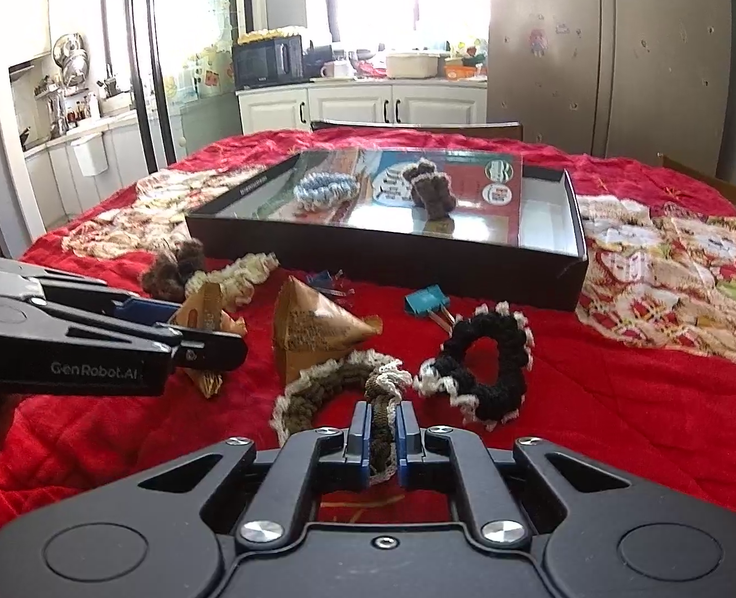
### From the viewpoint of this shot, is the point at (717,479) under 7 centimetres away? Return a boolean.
False

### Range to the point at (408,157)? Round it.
~43 centimetres

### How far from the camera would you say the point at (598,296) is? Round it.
~26 centimetres

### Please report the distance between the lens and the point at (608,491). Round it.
~6 centimetres

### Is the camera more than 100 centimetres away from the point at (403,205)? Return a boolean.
False

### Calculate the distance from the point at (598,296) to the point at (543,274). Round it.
~6 centimetres

